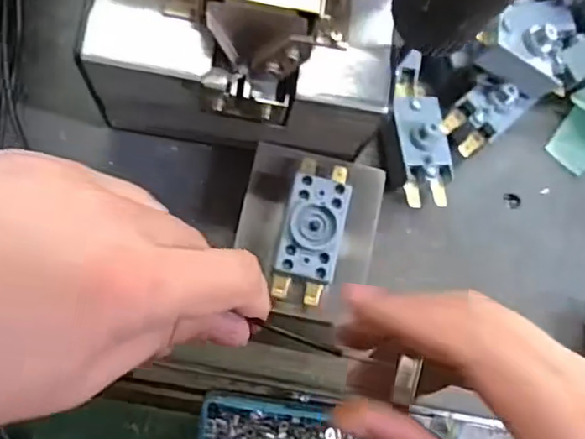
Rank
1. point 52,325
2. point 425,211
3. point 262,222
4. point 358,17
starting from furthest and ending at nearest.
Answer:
point 425,211
point 262,222
point 358,17
point 52,325

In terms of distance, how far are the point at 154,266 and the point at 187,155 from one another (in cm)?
15.9

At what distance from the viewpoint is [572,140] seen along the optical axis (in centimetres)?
34.0

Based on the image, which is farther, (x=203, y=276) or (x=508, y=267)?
(x=508, y=267)

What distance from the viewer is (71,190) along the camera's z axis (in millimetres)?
170

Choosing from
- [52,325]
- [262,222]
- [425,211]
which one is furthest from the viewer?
[425,211]

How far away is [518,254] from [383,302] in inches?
6.88

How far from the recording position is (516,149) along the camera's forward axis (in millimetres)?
338

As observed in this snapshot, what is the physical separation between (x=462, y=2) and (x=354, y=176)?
12.2 cm

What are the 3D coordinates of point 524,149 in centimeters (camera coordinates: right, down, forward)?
(13.4, -4.0, 33.9)

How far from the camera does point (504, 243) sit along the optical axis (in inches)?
12.95

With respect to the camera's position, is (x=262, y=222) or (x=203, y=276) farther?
(x=262, y=222)

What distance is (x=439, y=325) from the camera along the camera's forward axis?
17.9 cm

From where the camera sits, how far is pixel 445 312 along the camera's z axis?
0.595ft

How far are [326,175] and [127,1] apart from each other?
0.11m

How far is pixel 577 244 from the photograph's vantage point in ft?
1.09

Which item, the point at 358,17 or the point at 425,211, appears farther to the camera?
the point at 425,211

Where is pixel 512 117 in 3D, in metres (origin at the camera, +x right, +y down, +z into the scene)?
(0.118, -0.054, 0.317)

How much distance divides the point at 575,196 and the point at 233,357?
0.697ft

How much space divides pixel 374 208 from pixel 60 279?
0.17 meters

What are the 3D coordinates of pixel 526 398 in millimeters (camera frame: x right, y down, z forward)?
(68, 52, 168)

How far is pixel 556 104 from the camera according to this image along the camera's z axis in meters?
0.35

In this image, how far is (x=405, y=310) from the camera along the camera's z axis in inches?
7.16
